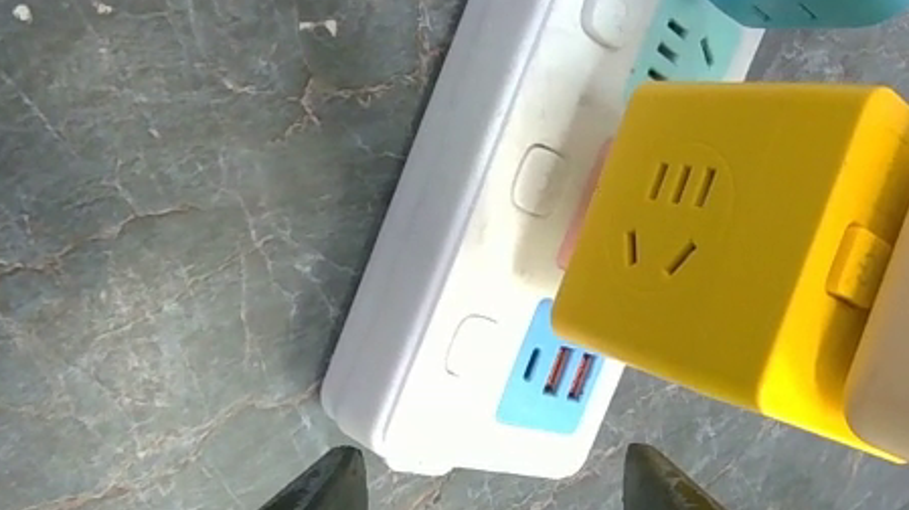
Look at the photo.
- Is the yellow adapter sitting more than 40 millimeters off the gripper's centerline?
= yes
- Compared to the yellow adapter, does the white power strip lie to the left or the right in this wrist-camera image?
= left
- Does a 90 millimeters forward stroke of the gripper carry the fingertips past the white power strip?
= yes
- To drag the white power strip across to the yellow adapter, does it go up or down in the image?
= up
